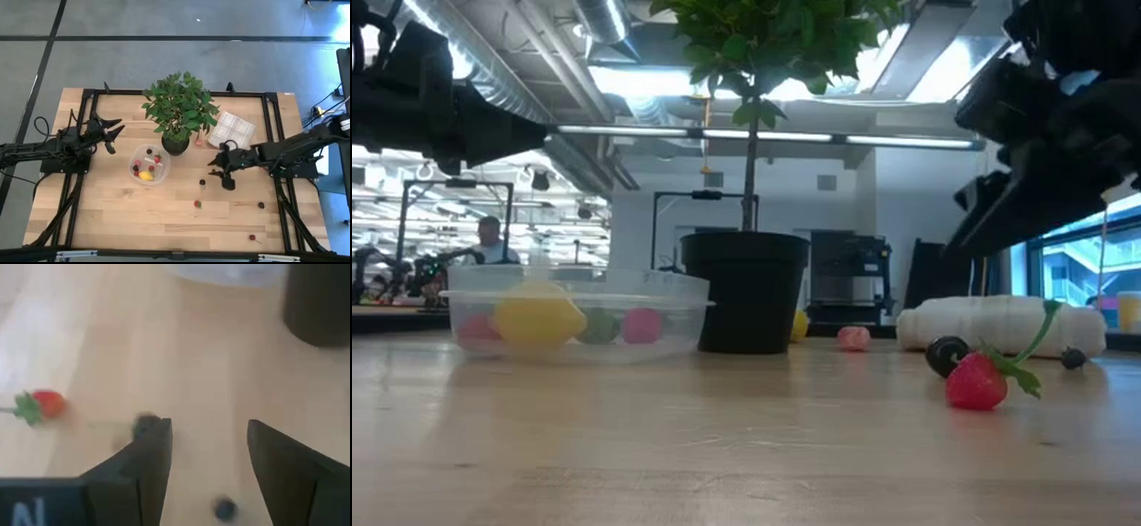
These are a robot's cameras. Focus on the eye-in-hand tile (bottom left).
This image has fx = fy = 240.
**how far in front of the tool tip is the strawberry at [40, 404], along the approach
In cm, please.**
8.4 cm.

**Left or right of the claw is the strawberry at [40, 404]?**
Left.

